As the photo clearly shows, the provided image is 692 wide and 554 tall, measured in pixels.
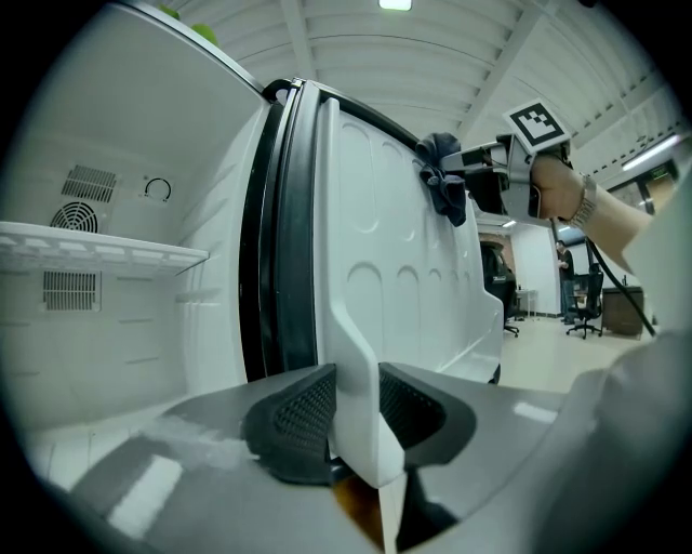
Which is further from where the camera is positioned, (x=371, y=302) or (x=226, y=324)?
(x=371, y=302)

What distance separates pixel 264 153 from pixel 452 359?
364 mm

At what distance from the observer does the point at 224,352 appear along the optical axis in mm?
111

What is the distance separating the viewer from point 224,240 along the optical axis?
0.11 m

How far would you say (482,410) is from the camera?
1.59 inches

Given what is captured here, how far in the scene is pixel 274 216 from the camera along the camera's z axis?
0.339 feet

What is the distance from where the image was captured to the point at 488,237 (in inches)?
138.96

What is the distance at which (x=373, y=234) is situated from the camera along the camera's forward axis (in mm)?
159

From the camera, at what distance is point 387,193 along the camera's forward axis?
17.6 cm

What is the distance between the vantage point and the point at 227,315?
0.11 meters

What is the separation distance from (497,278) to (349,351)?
2.522 feet

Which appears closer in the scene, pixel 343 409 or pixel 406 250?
pixel 343 409

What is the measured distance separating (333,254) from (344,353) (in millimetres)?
70

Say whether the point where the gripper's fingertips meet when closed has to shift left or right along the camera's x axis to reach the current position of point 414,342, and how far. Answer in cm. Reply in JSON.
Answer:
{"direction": "right", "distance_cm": 6.6}

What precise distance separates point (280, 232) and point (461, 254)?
0.970 feet

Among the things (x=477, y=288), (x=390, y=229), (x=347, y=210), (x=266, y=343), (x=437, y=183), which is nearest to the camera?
(x=266, y=343)

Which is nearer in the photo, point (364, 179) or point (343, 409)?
point (343, 409)

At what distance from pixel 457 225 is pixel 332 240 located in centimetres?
23.9

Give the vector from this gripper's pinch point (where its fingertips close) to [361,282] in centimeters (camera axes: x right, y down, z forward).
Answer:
(0.1, -5.2, 3.7)

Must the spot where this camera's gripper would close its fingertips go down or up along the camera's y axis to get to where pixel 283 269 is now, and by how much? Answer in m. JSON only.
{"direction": "up", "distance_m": 0.061}

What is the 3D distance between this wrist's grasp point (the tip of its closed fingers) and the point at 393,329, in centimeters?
6.4

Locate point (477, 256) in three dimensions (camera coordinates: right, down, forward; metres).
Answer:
(0.260, -0.051, 0.289)

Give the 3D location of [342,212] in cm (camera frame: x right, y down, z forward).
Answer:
(-0.9, -6.3, 14.1)

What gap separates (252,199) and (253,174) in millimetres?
30

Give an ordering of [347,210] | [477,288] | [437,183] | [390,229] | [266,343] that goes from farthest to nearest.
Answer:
1. [477,288]
2. [437,183]
3. [390,229]
4. [347,210]
5. [266,343]

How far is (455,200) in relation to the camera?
0.20 metres

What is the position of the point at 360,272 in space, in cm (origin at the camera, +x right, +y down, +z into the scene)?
(0.8, -0.9, 14.7)
